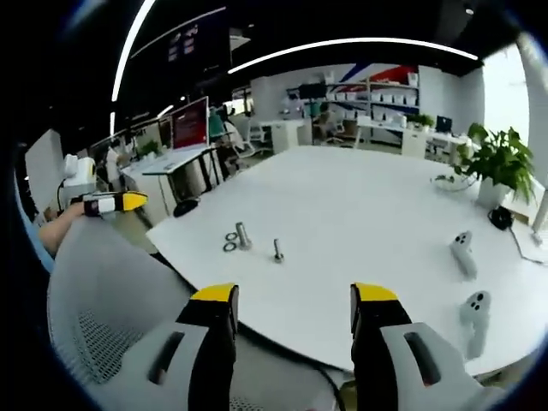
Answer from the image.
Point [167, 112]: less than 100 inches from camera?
no
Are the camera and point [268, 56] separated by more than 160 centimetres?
yes
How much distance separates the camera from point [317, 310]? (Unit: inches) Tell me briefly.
Point [317, 310] has a depth from the camera of 10.2 inches.
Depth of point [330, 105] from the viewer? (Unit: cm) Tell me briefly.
Measured from the camera, point [330, 105] is 496.6 centimetres away.
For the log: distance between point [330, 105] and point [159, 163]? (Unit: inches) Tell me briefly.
The segment joining point [330, 105] and point [159, 163] has a length of 217.4 inches.
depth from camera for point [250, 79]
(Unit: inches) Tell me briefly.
The camera is separated from point [250, 79] by 214.0 inches.
